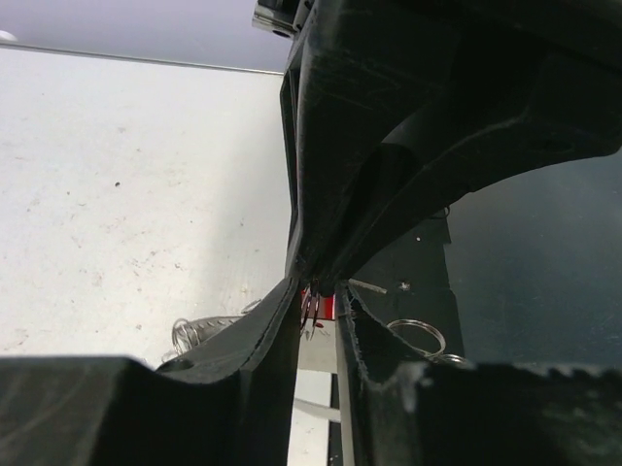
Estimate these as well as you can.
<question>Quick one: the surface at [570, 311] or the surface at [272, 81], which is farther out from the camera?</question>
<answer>The surface at [272, 81], by depth.</answer>
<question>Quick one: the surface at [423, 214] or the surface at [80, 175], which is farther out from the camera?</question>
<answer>The surface at [80, 175], by depth.</answer>
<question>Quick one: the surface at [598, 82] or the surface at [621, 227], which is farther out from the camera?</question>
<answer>The surface at [621, 227], by depth.</answer>
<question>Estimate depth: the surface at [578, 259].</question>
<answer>Its depth is about 51 cm.</answer>
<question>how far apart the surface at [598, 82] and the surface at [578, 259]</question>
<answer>Somewhere around 53 cm.</answer>
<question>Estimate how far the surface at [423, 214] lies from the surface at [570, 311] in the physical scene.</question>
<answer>I'd say 44 cm.</answer>
